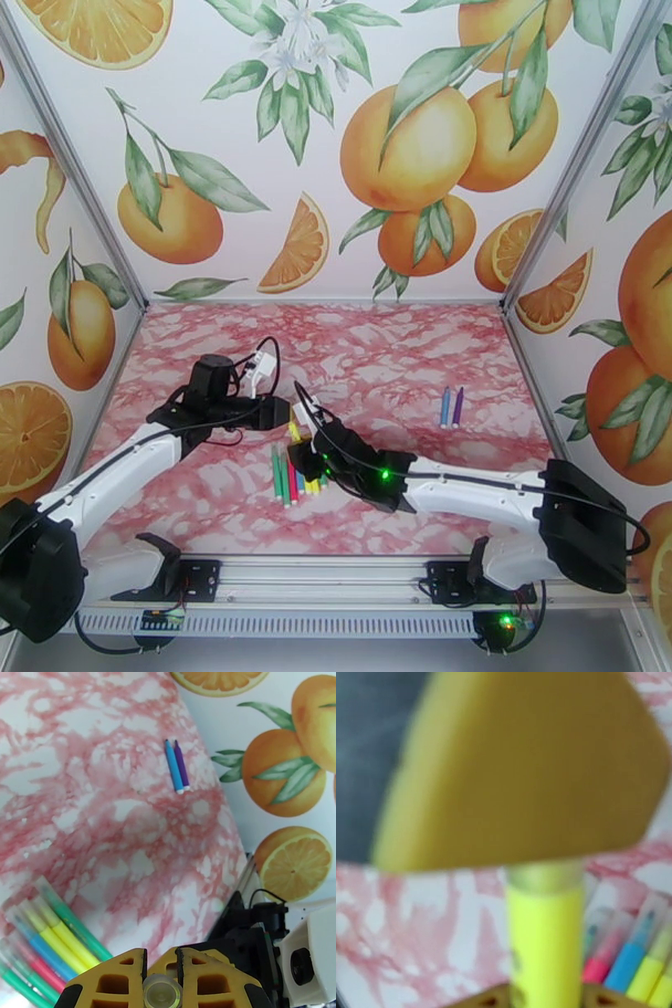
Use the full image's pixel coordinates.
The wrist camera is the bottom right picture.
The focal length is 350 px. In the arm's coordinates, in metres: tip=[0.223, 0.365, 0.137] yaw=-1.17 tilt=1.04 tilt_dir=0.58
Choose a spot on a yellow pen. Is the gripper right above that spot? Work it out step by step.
Yellow pen: at (544, 940)
Going straight down, the gripper lands at: (558, 1004)
Gap right in the picture ≈ 0.009 m, after correcting for the viewing angle (in raw pixels, the point is left of the landing spot)
Gap up in the picture ≈ 0.010 m
Picture right, in the arm's axes = (cos(yaw), sin(yaw)) = (cos(-1.17), sin(-1.17)) = (0.390, -0.921)
Picture up, in the arm's axes = (-sin(yaw), cos(yaw)) = (0.921, 0.390)
Move = gap right * picture right + gap up * picture up = 0.009 * (0.390, -0.921) + 0.010 * (0.921, 0.390) = (0.013, -0.004) m
Goal = tip + move = (0.223, 0.365) + (0.013, -0.004) = (0.236, 0.361) m
Distance to move = sqrt(0.013^2 + (-0.004)^2) = 0.014 m
Lined up (within 0.02 m)? 0.014 < 0.02, so yes
